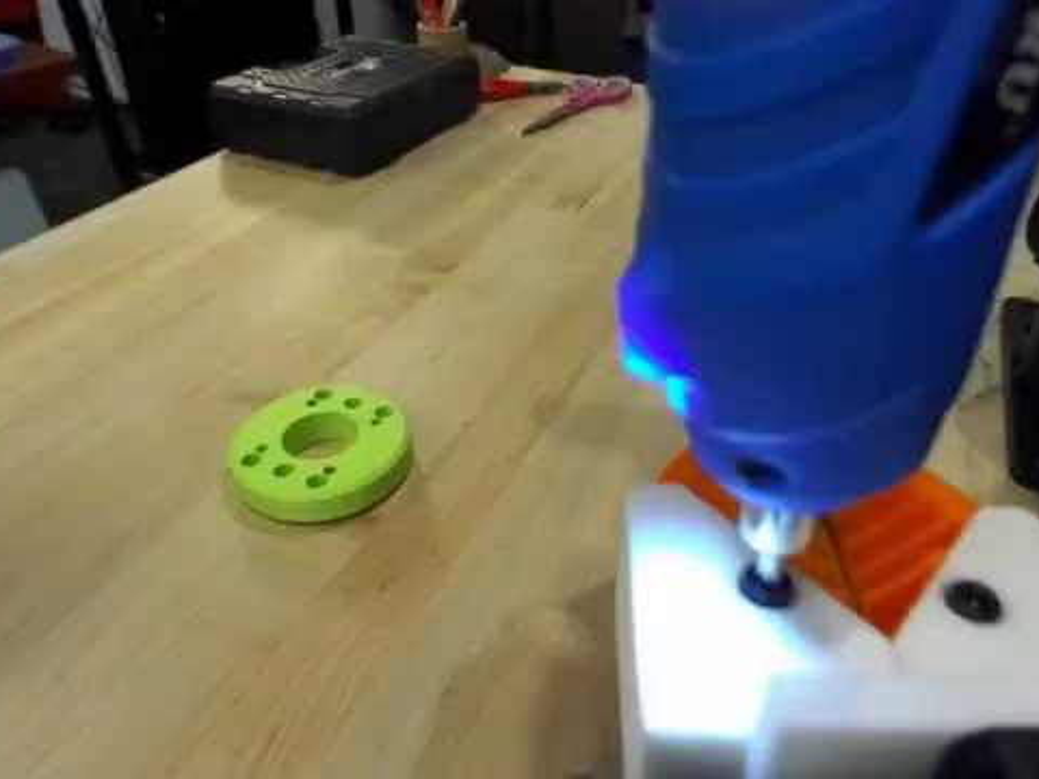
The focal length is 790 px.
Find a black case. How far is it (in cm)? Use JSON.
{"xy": [349, 98], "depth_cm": 70.5}
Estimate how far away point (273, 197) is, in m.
0.674
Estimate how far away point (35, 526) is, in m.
0.374
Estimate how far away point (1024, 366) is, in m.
0.461
